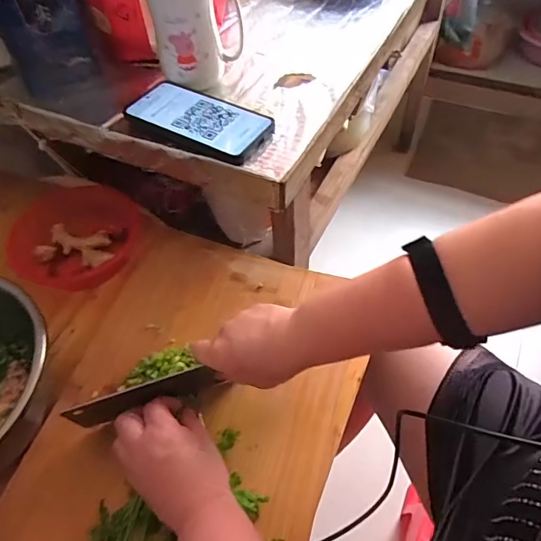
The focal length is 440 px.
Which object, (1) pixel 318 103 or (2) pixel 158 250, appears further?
(2) pixel 158 250

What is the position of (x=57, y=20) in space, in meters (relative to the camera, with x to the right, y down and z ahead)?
(-0.247, -0.289, 0.515)

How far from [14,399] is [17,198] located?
37.0 centimetres

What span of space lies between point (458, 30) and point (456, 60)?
0.495 m

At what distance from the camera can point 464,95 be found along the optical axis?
1.812 metres

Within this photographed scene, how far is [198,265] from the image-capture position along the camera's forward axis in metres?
0.586

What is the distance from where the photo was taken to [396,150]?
1.606m

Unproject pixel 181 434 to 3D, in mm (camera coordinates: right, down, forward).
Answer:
(-80, 148, 400)

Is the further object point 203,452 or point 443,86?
point 443,86

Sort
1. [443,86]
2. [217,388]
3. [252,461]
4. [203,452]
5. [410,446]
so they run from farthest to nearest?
[443,86] > [410,446] > [217,388] > [252,461] > [203,452]

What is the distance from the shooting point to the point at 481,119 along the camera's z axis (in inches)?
73.42

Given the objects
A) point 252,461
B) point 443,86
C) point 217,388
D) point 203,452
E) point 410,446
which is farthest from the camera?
point 443,86

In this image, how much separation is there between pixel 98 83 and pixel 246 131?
23.0 centimetres

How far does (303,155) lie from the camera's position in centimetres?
46.7

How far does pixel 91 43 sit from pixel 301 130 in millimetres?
294

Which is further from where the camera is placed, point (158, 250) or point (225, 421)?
point (158, 250)

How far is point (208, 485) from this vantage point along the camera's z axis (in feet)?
1.194

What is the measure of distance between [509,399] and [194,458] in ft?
1.107

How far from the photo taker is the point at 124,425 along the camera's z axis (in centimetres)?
41.6

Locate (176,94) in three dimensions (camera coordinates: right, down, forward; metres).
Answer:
(-0.110, -0.206, 0.521)

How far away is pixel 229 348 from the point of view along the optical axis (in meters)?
0.408

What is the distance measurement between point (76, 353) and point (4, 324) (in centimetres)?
23.3

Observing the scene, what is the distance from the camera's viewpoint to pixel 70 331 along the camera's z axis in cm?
56.8
